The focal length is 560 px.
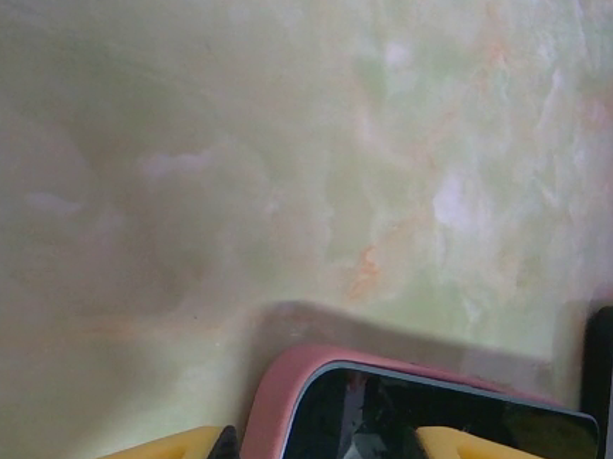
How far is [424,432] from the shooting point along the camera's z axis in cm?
8.6

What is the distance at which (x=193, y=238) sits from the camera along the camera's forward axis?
4.31 inches

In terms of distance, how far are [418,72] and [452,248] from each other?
5.3cm

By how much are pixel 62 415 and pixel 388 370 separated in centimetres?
7.0

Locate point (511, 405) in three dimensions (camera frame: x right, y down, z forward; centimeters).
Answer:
(6.2, 5.3, 16.4)

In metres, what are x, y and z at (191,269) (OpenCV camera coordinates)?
(-0.022, 0.008, 0.109)

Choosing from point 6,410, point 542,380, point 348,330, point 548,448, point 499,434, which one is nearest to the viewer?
point 6,410

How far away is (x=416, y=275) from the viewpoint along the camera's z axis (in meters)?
0.157

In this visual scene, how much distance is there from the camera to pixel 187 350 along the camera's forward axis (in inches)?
4.28

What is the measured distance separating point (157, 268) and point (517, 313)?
0.464 ft

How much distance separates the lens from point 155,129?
0.339 ft

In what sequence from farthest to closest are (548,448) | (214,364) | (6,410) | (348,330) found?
1. (548,448)
2. (348,330)
3. (214,364)
4. (6,410)

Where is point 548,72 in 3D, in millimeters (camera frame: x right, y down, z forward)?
(91, -59, 209)

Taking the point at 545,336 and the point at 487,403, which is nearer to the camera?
the point at 487,403

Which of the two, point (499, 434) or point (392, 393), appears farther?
point (499, 434)

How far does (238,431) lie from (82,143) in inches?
2.60

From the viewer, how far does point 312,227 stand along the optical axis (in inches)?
5.12

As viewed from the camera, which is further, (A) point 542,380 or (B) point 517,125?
(A) point 542,380

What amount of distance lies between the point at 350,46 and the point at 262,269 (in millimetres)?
60

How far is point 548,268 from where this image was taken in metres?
0.214

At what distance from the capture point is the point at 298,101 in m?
0.127

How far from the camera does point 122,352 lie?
100 mm

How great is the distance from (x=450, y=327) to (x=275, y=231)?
75 mm
